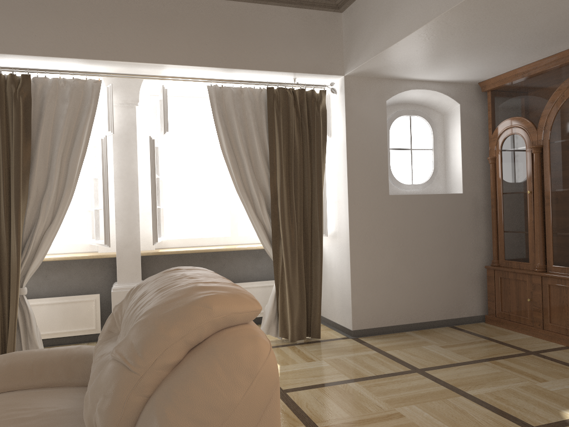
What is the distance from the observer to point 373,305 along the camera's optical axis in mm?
4405

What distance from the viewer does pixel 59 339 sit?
4.40 meters

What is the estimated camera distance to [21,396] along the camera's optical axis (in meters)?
1.79

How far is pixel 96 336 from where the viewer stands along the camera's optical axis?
14.8 ft

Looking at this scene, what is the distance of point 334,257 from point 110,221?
2105 millimetres

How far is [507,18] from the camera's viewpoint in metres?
3.13

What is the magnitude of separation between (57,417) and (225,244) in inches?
135

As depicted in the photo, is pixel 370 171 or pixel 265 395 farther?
pixel 370 171

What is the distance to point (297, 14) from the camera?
165 inches

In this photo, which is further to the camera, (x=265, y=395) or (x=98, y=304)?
(x=98, y=304)

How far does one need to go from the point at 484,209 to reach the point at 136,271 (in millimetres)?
3323

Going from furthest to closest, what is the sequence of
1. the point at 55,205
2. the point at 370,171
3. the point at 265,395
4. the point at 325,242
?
the point at 325,242, the point at 370,171, the point at 55,205, the point at 265,395

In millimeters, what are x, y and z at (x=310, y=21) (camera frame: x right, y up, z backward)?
(222, 1645, -4233)

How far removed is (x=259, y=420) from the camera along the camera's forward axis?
128 cm

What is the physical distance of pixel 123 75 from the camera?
3842 millimetres

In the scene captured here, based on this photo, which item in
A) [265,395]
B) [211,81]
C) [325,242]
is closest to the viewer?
[265,395]

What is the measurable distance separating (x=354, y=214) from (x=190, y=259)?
64.9 inches

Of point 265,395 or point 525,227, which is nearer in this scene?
point 265,395

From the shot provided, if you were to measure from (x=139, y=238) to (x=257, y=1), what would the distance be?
222cm

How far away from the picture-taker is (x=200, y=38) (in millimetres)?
3934

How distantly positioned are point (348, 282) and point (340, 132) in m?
1.35

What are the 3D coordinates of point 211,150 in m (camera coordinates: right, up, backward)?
(-0.74, 0.64, -5.00)

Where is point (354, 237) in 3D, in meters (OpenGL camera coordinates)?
(0.62, -0.21, -4.35)
